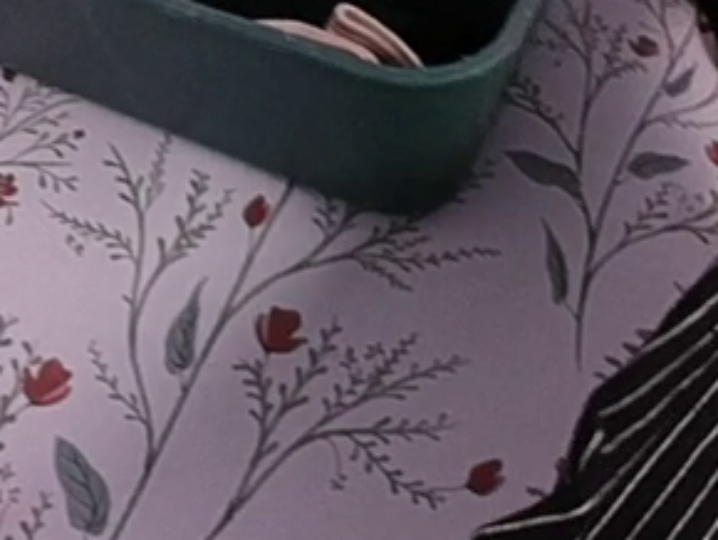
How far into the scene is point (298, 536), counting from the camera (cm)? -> 22.7 centimetres.
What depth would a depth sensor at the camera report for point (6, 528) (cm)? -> 22.7 centimetres.
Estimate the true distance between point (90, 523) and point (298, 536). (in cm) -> 6.0 centimetres.
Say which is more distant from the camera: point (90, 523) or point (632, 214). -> Point (632, 214).
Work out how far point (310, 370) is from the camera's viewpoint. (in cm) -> 24.8 centimetres.
